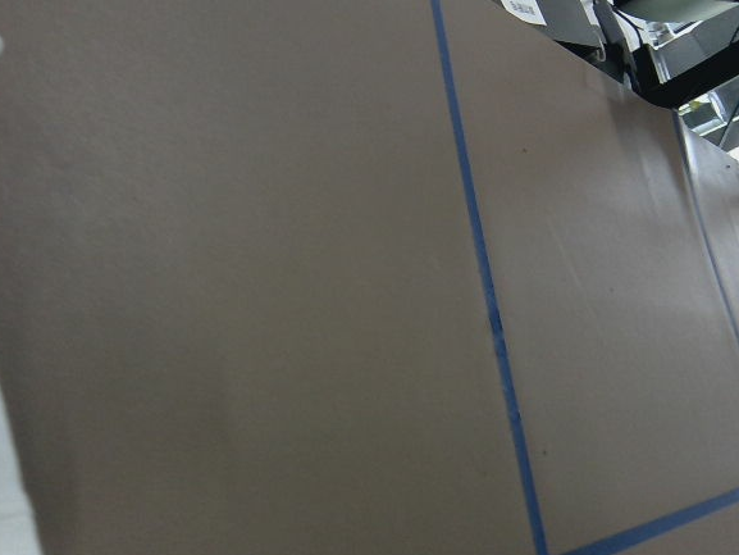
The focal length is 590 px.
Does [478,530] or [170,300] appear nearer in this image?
[170,300]

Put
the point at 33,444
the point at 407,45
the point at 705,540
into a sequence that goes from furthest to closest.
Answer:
the point at 705,540 → the point at 407,45 → the point at 33,444

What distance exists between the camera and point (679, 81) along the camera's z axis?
2.557ft

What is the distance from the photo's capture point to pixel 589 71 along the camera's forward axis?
22.47 inches

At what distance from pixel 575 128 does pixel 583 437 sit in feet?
0.89

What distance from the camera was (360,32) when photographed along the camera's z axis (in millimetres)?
348

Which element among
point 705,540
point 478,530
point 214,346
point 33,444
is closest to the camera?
point 33,444

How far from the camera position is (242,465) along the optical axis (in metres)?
0.22

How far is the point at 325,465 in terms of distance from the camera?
0.791 feet

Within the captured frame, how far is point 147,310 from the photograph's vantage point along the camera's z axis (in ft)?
0.70

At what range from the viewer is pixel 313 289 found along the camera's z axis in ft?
0.87

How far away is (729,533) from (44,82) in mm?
538

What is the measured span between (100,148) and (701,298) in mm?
559

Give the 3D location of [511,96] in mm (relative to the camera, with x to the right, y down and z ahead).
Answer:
(108, -137, 448)

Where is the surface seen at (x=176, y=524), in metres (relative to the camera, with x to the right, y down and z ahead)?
(-0.064, 0.082, 0.197)

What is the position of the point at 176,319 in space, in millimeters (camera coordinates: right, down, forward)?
(-71, 16, 219)

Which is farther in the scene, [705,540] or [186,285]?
[705,540]

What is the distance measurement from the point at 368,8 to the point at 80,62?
0.19m

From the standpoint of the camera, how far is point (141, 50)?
0.24 metres

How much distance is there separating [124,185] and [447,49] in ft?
0.87

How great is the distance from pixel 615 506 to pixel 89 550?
12.12 inches

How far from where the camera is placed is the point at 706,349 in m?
0.54

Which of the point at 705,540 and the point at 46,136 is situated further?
the point at 705,540
